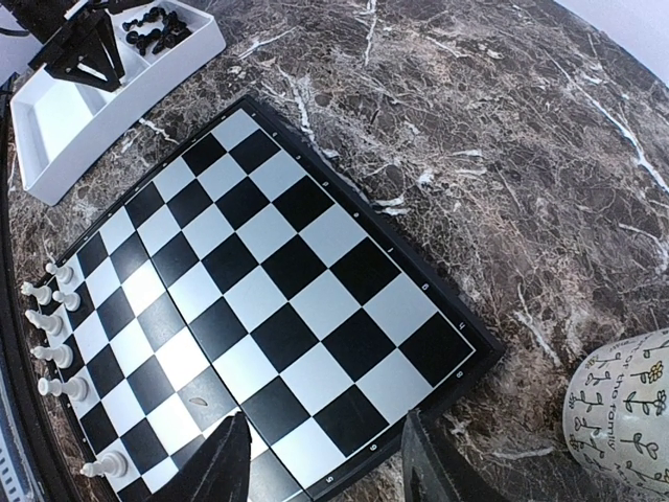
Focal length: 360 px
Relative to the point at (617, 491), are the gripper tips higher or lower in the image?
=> higher
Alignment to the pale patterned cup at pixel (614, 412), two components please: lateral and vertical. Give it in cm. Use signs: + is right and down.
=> [+13.7, +3.3]
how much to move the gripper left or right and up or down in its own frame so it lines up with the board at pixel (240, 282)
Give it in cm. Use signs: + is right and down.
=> [-5.5, +2.8]
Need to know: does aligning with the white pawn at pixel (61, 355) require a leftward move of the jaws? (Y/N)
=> Y
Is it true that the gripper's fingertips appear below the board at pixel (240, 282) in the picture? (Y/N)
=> Y
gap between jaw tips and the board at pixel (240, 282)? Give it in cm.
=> 14.6
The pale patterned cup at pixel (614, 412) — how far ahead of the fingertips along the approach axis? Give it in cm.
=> 1.3
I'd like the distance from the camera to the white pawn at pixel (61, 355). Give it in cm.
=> 21.9
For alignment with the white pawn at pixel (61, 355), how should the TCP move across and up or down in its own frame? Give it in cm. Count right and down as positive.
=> [-20.6, +7.9]
